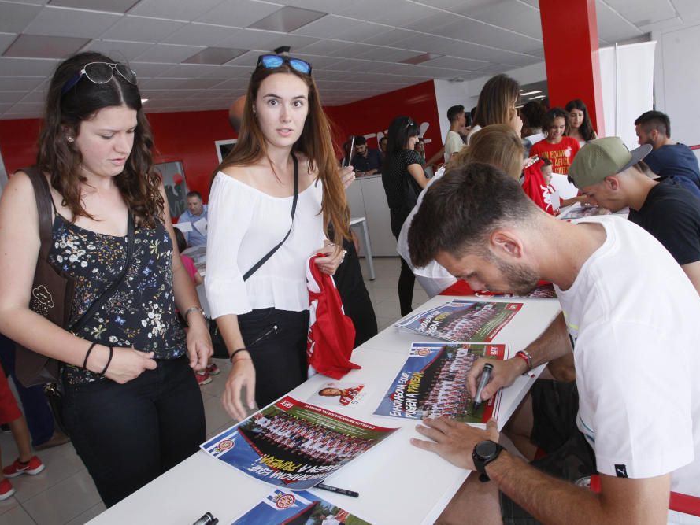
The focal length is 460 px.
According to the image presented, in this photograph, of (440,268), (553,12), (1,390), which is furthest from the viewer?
(553,12)

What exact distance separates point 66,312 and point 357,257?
3.22ft

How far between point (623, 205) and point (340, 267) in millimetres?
1256

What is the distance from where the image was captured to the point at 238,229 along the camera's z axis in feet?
4.11

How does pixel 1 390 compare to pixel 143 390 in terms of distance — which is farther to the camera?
pixel 1 390

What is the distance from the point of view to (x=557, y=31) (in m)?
5.22

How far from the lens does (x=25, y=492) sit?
7.74 ft

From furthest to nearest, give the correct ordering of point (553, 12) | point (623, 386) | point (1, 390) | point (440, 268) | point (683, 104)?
point (683, 104) > point (553, 12) > point (1, 390) > point (440, 268) > point (623, 386)

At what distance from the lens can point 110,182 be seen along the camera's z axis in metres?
1.18

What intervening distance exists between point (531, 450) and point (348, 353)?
25.6 inches

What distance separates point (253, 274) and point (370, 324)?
1.85ft

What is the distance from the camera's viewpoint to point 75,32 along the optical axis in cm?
429

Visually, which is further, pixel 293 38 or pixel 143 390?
pixel 293 38

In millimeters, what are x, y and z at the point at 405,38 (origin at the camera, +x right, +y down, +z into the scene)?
(818, -3296, 6837)

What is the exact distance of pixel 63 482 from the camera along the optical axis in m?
2.39

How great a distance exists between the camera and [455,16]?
6261 mm

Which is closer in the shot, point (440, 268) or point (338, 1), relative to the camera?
point (440, 268)

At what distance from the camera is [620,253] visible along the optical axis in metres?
0.85

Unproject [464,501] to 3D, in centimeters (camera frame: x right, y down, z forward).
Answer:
(26, 54, 105)

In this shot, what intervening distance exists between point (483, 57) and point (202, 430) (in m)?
10.0

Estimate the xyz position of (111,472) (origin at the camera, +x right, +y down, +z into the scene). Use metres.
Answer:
(-0.56, 0.49, 1.08)

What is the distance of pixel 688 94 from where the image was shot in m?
9.17

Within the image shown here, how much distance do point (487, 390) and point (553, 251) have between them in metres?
0.41
